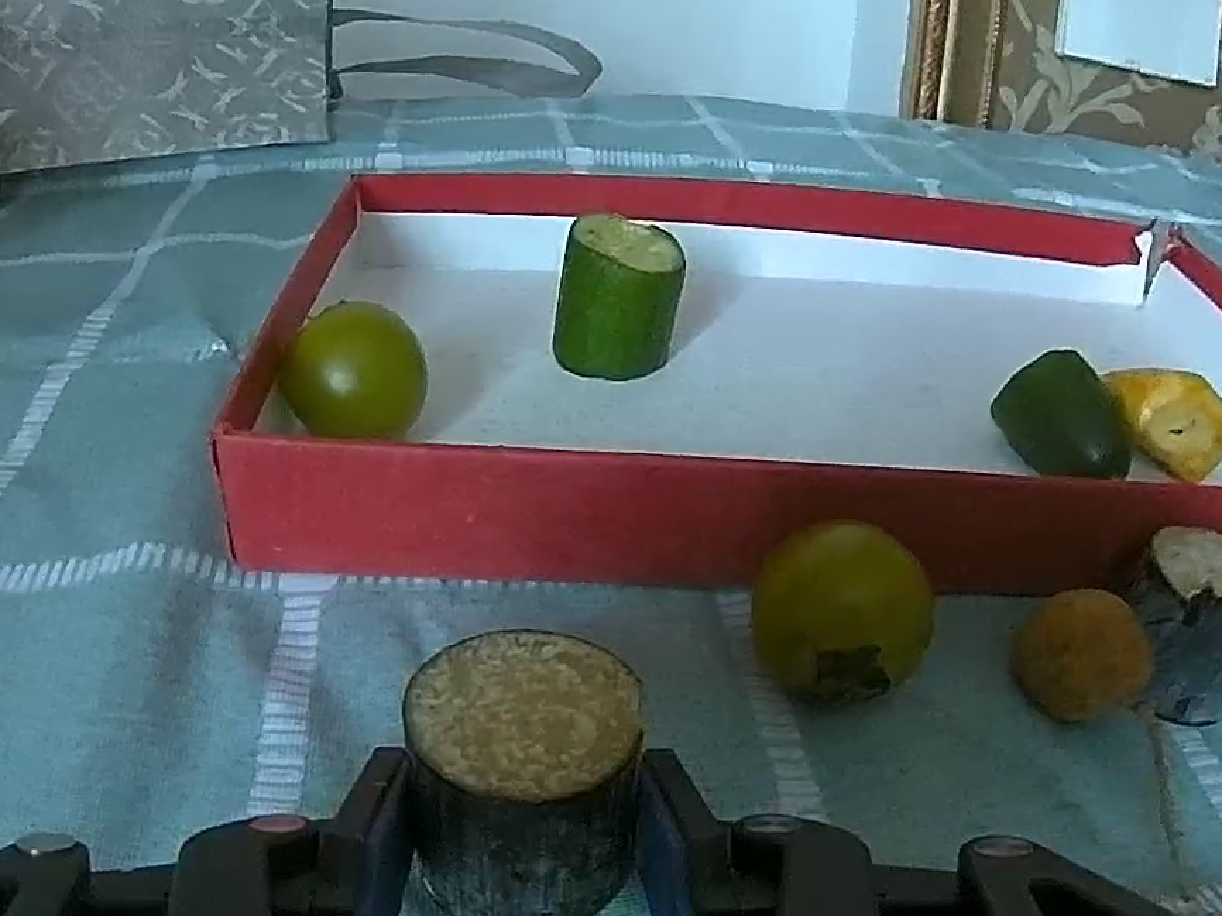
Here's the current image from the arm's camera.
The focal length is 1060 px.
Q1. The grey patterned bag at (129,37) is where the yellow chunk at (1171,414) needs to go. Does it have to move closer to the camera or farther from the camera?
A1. Farther.

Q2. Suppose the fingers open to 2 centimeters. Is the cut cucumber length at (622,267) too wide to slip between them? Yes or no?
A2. Yes.

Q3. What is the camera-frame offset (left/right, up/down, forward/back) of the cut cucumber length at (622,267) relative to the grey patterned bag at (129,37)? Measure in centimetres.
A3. Right 22.1 centimeters, down 17.0 centimeters and back 17.7 centimeters.

